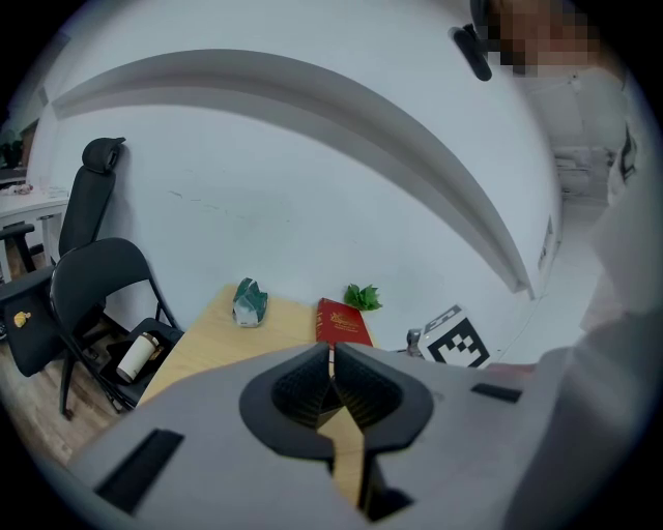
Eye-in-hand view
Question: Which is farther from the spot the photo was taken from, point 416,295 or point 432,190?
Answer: point 416,295

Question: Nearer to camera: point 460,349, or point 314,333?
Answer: point 460,349

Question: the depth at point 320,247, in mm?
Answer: roughly 581 mm

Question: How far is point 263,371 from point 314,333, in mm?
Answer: roughly 462 mm

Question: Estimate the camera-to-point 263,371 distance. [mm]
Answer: roughly 63 mm

